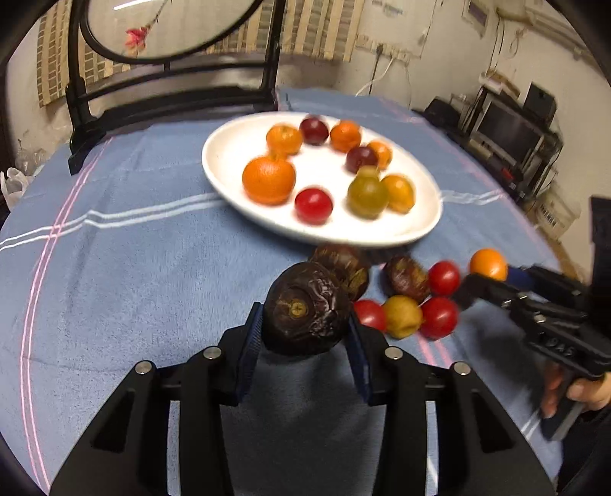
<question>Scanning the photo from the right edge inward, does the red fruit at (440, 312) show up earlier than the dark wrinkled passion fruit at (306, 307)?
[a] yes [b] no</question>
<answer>[a] yes</answer>
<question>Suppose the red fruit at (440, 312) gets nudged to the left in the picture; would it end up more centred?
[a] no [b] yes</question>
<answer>[b] yes</answer>
